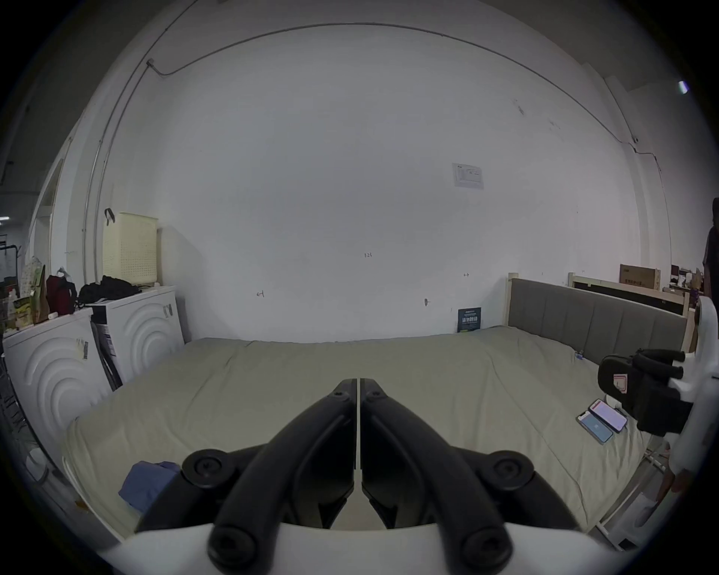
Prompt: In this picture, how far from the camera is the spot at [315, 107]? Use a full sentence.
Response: The distance from the camera to the spot at [315, 107] is 103.1 centimeters.

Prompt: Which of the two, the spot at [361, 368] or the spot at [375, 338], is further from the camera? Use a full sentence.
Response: From the camera's viewpoint, the farther of the spot at [361, 368] and the spot at [375, 338] is the spot at [375, 338].

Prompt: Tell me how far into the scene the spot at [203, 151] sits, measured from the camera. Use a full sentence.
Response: Relative to the camera, the spot at [203, 151] sits at a depth of 102.6 centimeters.

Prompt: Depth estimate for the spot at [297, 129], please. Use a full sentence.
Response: The distance between the camera and the spot at [297, 129] comes out to 105.1 centimeters.

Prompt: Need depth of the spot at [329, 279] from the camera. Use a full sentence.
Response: The spot at [329, 279] has a depth from the camera of 118.3 centimeters.

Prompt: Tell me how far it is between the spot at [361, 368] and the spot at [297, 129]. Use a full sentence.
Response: distance from the spot at [361, 368] to the spot at [297, 129] is roughly 139.6 centimeters

